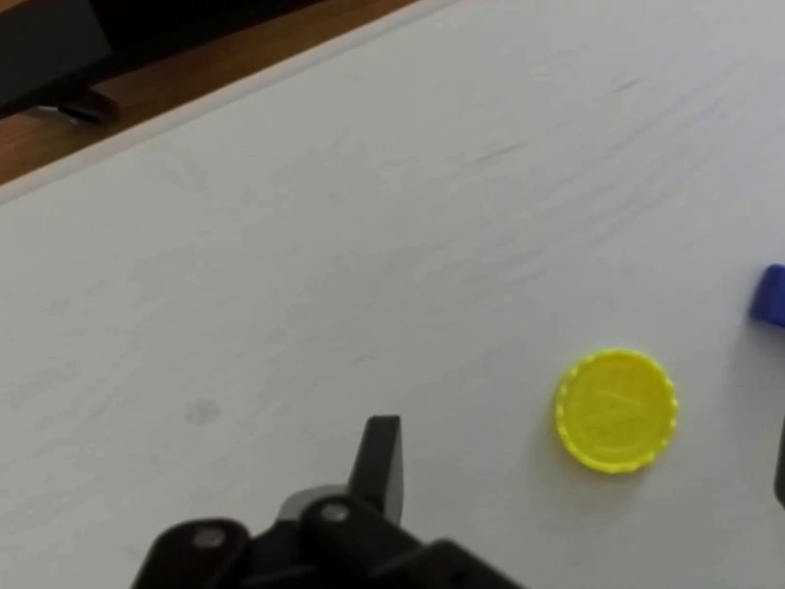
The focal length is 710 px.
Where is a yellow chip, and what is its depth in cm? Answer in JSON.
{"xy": [618, 405], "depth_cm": 18.0}
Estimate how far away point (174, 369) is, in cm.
17.3
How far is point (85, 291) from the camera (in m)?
0.171
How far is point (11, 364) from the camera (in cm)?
17.0
